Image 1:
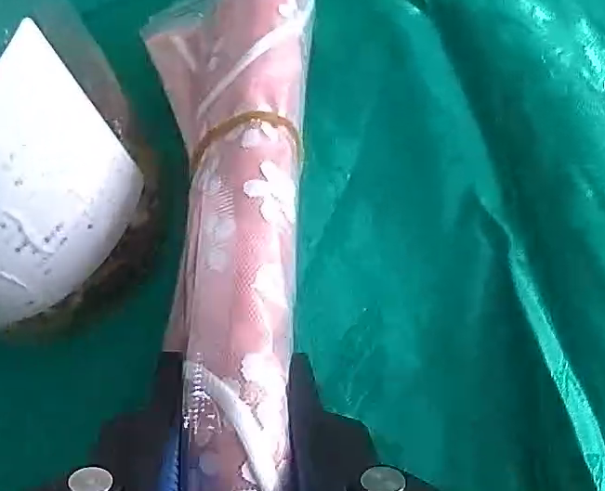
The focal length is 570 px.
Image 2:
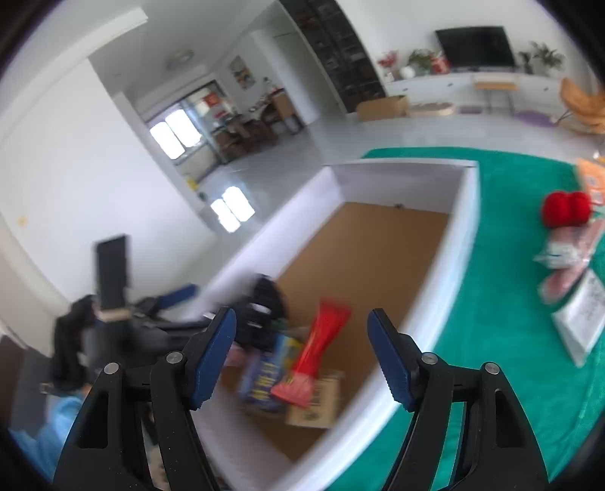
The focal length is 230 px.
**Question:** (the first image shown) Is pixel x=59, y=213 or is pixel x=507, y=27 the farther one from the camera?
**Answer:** Pixel x=507, y=27.

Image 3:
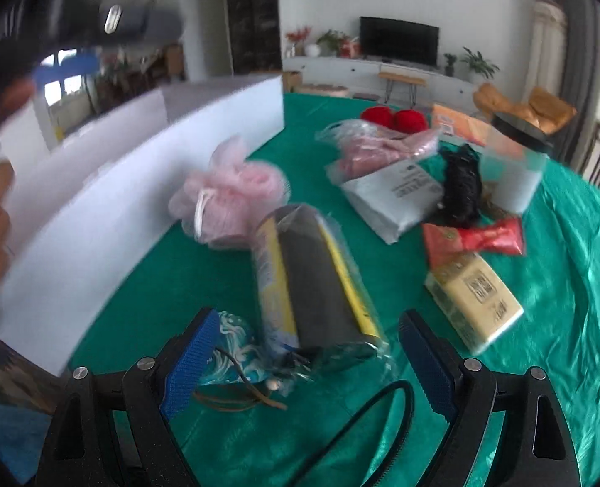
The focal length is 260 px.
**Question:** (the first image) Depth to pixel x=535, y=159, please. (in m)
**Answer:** 0.140 m.

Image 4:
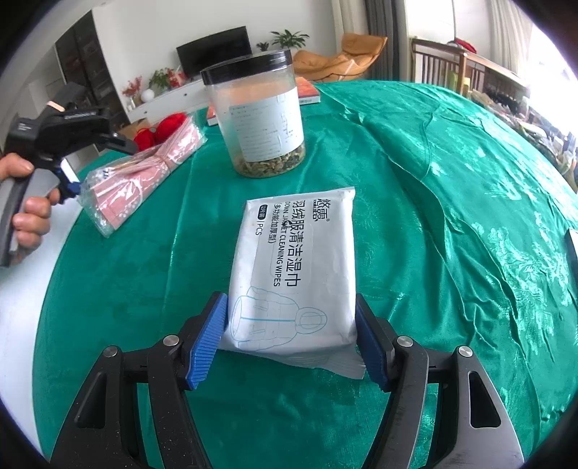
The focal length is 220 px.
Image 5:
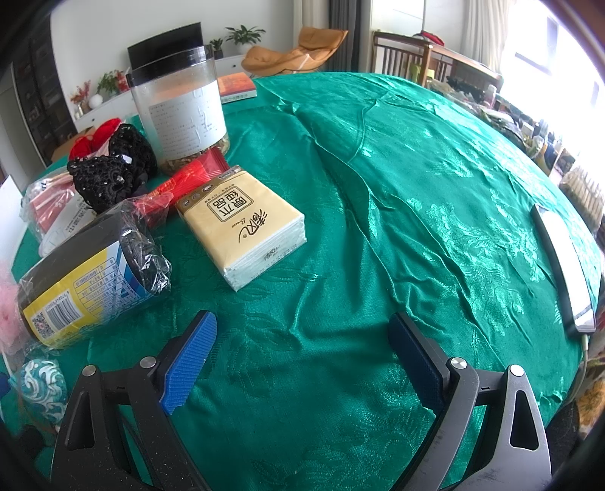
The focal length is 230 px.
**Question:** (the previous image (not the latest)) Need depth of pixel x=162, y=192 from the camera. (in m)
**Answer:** 0.232 m.

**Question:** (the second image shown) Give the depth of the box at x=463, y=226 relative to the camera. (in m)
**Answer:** 0.221 m.

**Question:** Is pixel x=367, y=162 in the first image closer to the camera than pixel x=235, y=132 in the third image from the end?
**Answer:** Yes.

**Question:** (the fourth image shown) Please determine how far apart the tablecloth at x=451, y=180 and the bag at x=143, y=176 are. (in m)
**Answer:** 0.333 m.

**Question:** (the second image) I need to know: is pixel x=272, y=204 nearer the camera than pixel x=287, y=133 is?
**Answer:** Yes.

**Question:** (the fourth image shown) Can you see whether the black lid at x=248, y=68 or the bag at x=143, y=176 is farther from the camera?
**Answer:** The bag.

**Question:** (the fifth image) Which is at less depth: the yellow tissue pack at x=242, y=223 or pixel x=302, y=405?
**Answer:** Pixel x=302, y=405.

